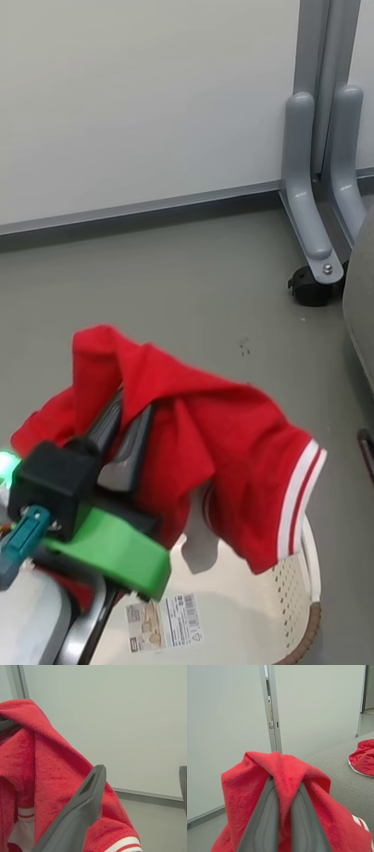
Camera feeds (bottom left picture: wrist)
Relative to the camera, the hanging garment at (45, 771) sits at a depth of 7.3 inches.
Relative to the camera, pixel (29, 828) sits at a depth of 7.9 inches.
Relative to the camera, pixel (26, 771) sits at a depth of 7.5 inches.
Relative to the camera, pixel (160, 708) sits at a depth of 28.5 inches.
